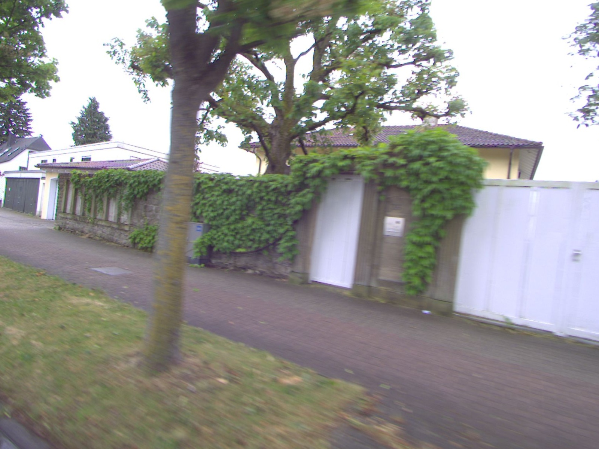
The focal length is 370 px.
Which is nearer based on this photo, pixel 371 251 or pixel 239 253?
pixel 371 251

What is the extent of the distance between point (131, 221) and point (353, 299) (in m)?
7.83

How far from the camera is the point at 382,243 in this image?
21.9ft

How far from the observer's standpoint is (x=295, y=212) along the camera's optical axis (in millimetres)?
7798

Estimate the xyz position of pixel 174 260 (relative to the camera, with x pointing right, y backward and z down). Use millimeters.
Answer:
(-1022, -3038, 285)

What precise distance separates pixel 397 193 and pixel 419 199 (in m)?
0.55

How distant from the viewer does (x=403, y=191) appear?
259 inches

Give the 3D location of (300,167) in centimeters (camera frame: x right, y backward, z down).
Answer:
(3, -743, -109)

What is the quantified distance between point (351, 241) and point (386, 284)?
1140mm

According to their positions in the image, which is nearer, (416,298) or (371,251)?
(416,298)

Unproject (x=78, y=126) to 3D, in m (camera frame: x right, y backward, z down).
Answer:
(-33.77, -57.33, -14.39)

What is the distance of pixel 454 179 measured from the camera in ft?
19.1

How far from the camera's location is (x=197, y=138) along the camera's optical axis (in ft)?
10.1

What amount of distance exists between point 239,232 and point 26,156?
6611cm

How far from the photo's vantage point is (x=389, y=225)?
659cm

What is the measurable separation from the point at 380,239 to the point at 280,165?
16.5 ft

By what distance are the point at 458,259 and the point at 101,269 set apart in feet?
21.4

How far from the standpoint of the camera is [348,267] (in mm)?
7265

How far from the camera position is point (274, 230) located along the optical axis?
8069 millimetres

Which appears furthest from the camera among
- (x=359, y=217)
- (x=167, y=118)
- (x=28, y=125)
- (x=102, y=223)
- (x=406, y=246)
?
(x=28, y=125)

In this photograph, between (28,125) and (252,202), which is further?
(28,125)

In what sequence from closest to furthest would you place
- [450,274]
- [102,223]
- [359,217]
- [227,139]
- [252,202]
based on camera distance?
[450,274] → [359,217] → [252,202] → [102,223] → [227,139]

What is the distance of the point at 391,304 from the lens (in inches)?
252
